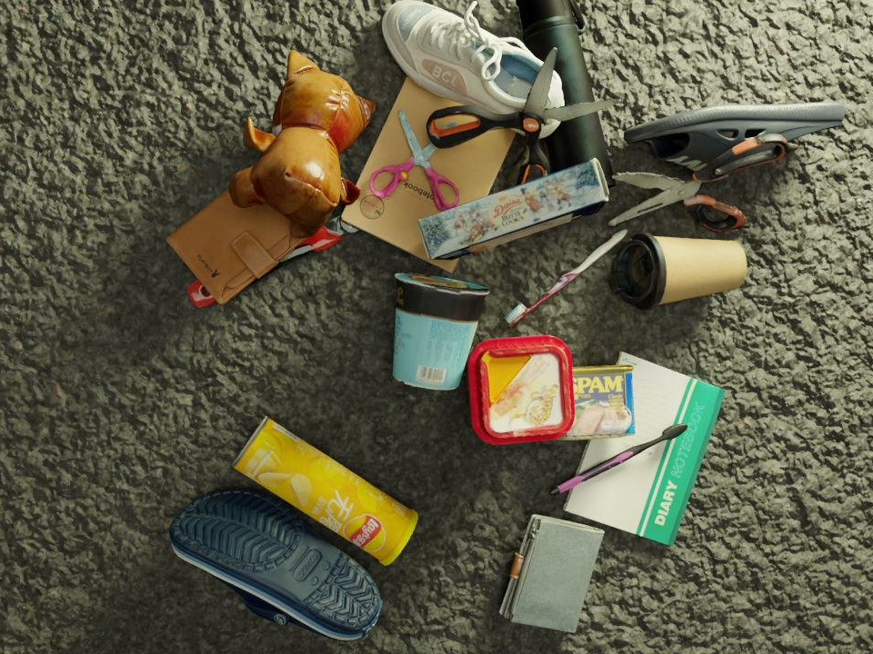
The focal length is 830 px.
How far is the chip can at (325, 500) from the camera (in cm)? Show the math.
Edges: (248, 440), (407, 543)
Physical size across the line of sight: about 21.8 cm
Apparent size = sqrt((407 - 248)^2 + (543 - 440)^2) = 189 px
Depth = focal length * physical size / apparent size = 830 * 21.8 / 189 = 95.7 cm
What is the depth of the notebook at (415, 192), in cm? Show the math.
Edges: (458, 102), (390, 244)
Physical size across the line of sight: about 18.6 cm
Apparent size = sqrt((458 - 390)^2 + (244 - 102)^2) = 157 px
Depth = focal length * physical size / apparent size = 830 * 18.6 / 157 = 98.3 cm
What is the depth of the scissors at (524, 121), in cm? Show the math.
Edges: (427, 132), (616, 101)
Physical size across the line of sight: about 20.9 cm
Apparent size = sqrt((616 - 427)^2 + (132 - 101)^2) = 192 px
Depth = focal length * physical size / apparent size = 830 * 20.9 / 192 = 90.3 cm
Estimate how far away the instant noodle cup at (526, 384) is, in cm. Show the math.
Edges: (520, 337), (520, 443)
Physical size across the line of sight: about 12.2 cm
Apparent size = 443 - 337 = 106 px
Depth = focal length * physical size / apparent size = 830 * 12.2 / 106 = 95.5 cm
